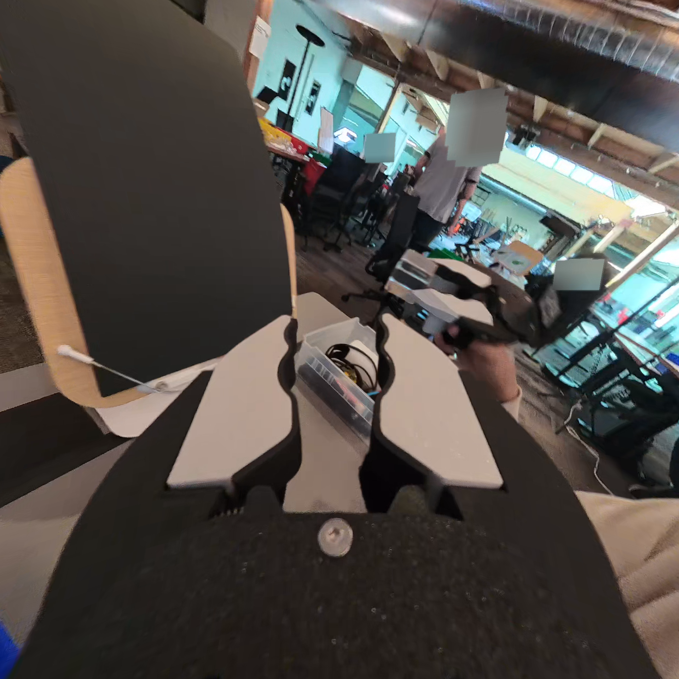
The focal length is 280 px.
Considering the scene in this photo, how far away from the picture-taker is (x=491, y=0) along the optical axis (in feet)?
9.06

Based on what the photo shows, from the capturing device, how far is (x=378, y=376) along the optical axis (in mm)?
108

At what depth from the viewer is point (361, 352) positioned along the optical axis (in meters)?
0.67

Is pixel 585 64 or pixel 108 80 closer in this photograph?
pixel 108 80

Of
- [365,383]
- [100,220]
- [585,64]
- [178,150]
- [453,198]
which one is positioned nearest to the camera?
[100,220]

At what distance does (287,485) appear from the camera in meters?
0.43

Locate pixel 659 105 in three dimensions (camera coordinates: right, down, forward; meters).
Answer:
(3.112, -2.276, 2.771)

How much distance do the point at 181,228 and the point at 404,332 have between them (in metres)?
0.33

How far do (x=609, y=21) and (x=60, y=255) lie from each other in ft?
13.82

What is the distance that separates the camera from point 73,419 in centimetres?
37.8

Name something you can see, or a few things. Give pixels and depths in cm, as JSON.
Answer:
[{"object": "cotton swab", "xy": [106, 367], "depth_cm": 27.3}, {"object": "grey table", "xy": [327, 474], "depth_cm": 47.8}]

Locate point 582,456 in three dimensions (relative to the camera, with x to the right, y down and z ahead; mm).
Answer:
(1987, 955, 2328)

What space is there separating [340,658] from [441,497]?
0.04 metres

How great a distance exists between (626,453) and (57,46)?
12.250 ft

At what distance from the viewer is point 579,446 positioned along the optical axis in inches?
96.04

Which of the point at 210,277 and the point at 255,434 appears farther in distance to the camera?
the point at 210,277

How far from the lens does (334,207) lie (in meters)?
3.15

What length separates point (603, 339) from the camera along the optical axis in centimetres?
313.2
